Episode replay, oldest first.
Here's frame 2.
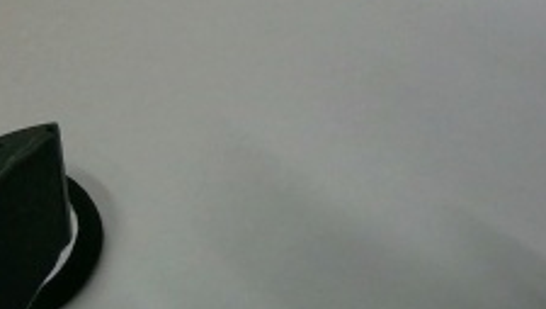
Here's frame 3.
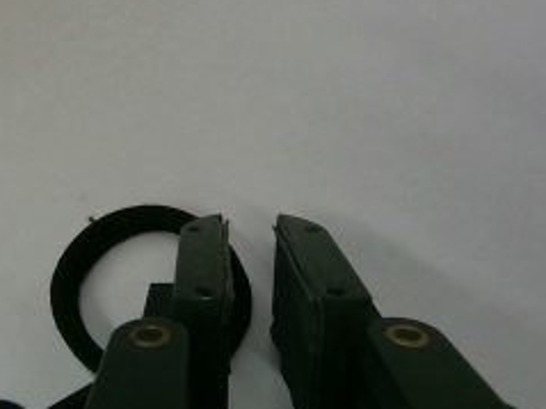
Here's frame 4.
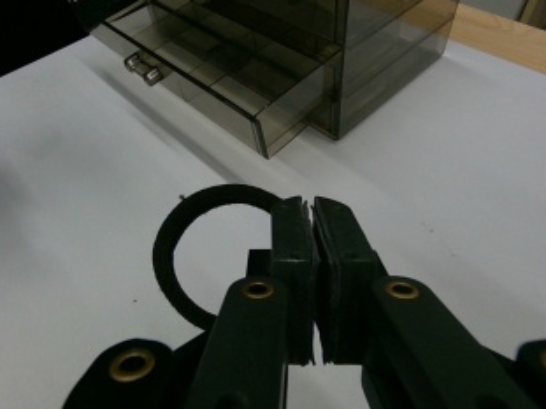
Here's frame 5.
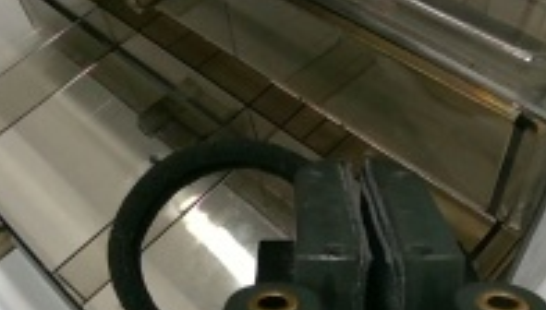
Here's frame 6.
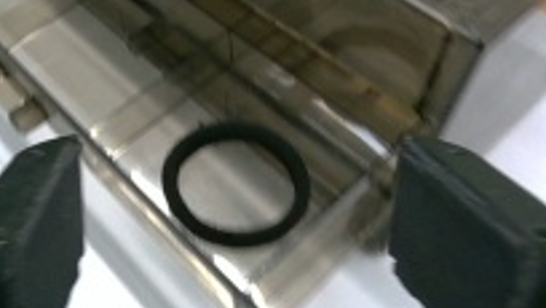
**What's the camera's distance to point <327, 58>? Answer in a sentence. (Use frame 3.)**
The depth is 14.6 centimetres.

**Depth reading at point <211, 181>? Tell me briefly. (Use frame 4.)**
Depth: 25.9 centimetres.

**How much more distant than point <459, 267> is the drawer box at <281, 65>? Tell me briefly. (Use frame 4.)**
5.7 centimetres behind.

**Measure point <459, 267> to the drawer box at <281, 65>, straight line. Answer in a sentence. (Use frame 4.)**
It's about 17.0 centimetres.

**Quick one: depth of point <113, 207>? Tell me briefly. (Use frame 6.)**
22.3 centimetres.

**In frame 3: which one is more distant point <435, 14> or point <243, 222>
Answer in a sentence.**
That's point <435, 14>.

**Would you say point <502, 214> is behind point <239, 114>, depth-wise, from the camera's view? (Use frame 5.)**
No.

